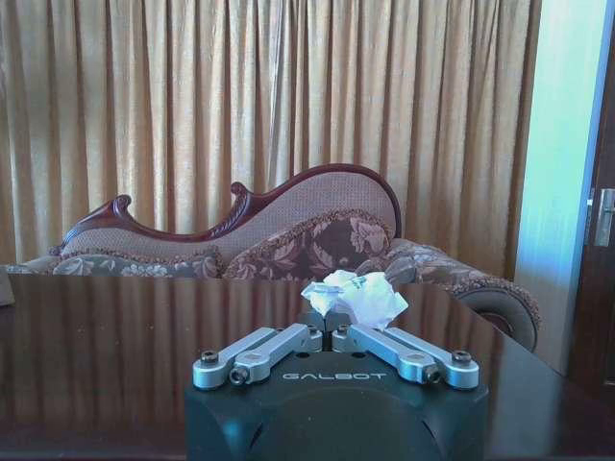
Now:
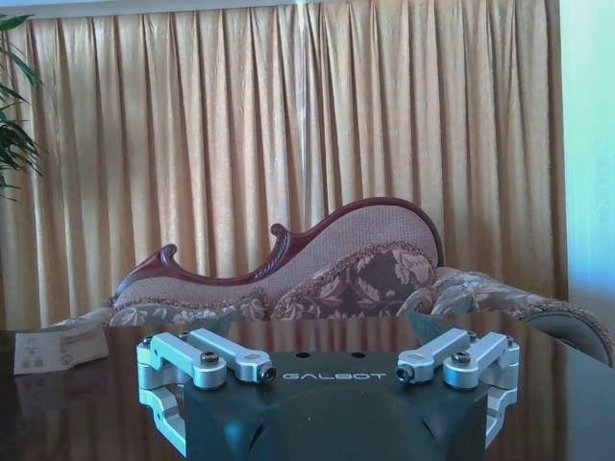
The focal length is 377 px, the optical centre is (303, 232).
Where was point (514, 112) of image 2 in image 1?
[487, 90]
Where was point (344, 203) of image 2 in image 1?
[310, 166]
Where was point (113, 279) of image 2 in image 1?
[64, 226]
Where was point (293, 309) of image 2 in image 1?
[246, 270]
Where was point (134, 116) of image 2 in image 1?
[91, 53]
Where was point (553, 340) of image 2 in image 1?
[472, 314]
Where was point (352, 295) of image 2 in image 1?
[306, 259]
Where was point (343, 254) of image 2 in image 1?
[302, 218]
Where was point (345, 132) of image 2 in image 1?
[317, 93]
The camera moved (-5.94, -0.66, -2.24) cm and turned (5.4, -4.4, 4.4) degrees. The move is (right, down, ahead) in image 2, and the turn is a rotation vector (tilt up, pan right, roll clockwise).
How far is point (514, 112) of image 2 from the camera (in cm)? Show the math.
Match in image 1: (487, 90)
Lens distortion: small
Without the rotation = (487, 90) rotated by (-5.4, 4.4, -4.4) degrees = (507, 110)
Shift in x = 507 − 514 = -7 px, too small to triangulate
Depth ≈ 236.2 cm
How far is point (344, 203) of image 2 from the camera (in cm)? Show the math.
Match in image 1: (310, 166)
Lens distortion: small
Without the rotation = (310, 166) rotated by (-5.4, 4.4, -4.4) degrees = (335, 200)
Shift in x = 335 − 344 = -9 px, too small to triangulate
Depth ≈ 240.6 cm
